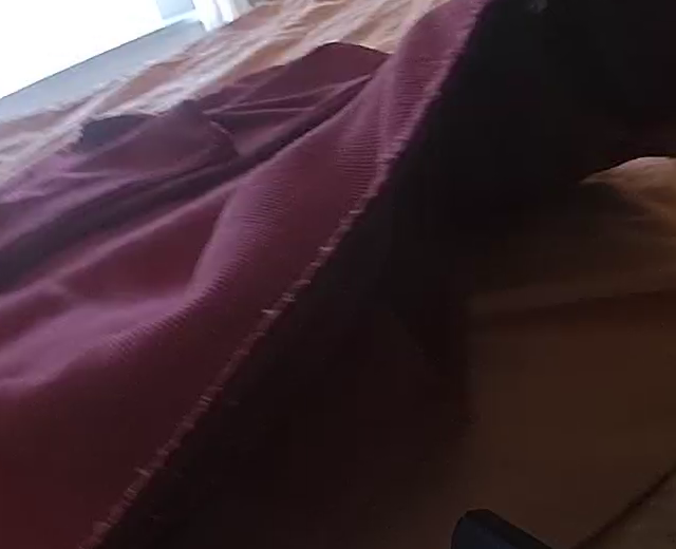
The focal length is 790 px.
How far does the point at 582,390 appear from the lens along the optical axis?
203 mm

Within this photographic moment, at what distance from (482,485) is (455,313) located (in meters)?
0.043

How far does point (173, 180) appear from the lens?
1.432 feet

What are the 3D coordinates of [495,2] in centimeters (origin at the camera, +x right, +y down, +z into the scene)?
(3.3, -5.5, 15.3)

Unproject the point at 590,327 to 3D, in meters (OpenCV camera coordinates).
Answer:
(0.069, 0.014, 0.208)

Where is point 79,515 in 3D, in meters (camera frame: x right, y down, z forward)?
(-0.054, 0.051, 0.157)

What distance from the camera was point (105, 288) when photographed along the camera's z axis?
30.2 cm

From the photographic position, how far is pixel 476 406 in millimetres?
189

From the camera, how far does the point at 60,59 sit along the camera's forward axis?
3199 mm

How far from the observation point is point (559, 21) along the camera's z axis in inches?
6.07

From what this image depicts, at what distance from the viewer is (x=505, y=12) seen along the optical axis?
154 mm

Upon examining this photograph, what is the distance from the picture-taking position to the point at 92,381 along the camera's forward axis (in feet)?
0.576

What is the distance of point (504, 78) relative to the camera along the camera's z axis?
0.160 metres

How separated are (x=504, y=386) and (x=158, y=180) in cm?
29.3

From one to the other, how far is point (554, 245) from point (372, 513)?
91 millimetres
